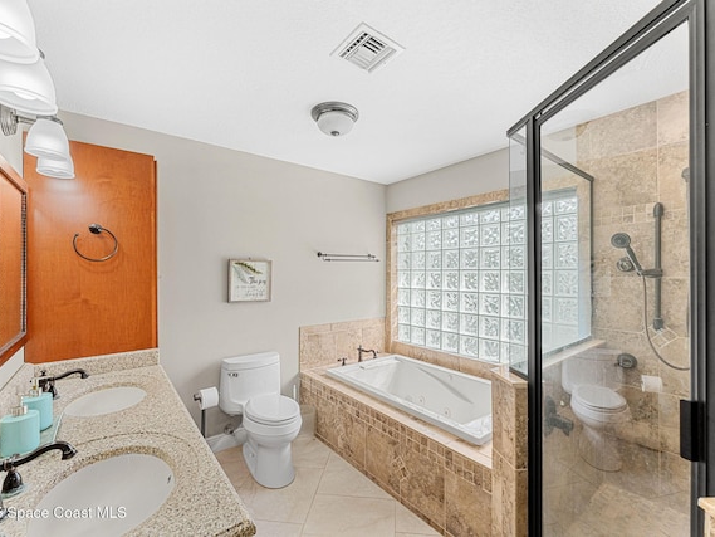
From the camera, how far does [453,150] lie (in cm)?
291

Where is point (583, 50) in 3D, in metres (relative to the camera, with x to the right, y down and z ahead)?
(1.04, -1.00, 1.59)

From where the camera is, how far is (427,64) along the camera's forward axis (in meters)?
1.70

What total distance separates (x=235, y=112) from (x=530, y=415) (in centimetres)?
237

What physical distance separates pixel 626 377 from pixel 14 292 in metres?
2.51

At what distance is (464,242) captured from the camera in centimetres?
333

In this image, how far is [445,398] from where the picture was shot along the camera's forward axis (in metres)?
3.12

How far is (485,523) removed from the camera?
5.68 feet

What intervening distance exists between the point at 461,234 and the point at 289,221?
64.7 inches

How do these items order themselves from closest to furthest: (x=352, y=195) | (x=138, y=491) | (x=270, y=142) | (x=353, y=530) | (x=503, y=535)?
(x=138, y=491) < (x=503, y=535) < (x=353, y=530) < (x=270, y=142) < (x=352, y=195)

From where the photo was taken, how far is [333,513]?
6.87 ft

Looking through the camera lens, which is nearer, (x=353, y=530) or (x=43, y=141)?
(x=43, y=141)

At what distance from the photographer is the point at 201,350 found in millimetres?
2716

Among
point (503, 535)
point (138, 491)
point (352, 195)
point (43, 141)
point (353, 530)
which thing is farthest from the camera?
point (352, 195)

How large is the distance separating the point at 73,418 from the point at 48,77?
128cm

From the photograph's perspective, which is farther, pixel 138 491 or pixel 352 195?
pixel 352 195

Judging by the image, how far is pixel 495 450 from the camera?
1674 millimetres

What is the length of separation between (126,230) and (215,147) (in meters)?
1.03

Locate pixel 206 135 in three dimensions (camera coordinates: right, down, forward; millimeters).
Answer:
(-1124, -994, 2596)

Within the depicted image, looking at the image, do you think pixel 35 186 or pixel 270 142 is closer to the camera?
pixel 35 186

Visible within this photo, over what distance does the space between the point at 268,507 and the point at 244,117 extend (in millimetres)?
2479

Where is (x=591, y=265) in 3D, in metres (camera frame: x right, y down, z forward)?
(0.90, -0.01, 1.34)

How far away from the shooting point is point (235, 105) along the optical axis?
213 centimetres
